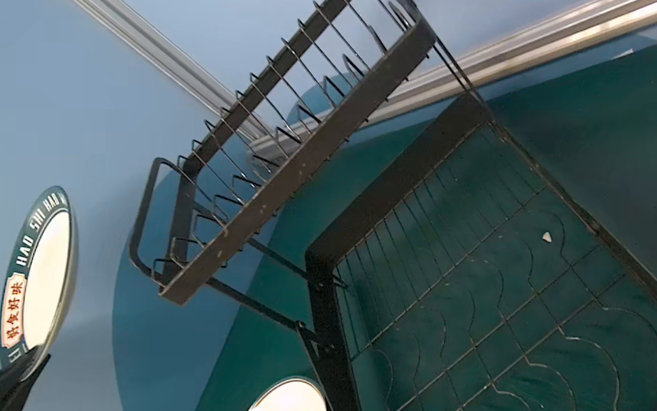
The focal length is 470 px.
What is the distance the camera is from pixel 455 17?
54.9 centimetres

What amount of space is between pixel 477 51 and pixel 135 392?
0.687 metres

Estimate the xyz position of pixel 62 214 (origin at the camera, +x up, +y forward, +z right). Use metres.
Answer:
(-0.013, 0.584, -0.291)

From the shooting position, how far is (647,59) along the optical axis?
446 mm

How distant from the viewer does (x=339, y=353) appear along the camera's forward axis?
1.695 ft

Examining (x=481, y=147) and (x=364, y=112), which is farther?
(x=481, y=147)

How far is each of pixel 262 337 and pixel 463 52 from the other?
1.568ft

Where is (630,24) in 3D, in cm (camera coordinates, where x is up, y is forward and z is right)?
(15.4, 40.4, 27.6)

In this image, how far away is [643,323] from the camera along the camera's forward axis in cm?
31.4

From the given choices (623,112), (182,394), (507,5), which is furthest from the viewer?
(182,394)

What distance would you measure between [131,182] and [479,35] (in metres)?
0.578

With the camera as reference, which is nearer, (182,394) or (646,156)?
(646,156)

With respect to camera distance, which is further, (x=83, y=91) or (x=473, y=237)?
(x=83, y=91)

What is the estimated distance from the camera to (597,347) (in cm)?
32.7

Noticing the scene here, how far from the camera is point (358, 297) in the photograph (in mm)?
592

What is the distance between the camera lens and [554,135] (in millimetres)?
490

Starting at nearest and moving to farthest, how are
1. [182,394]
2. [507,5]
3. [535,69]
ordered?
[507,5], [535,69], [182,394]

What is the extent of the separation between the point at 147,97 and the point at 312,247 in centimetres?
41.0

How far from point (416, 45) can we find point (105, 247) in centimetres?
64.5

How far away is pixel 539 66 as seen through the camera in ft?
1.612

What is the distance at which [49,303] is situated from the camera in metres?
0.551

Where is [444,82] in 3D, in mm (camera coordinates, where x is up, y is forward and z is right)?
(140, 576, 147)

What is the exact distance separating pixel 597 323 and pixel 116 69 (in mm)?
783
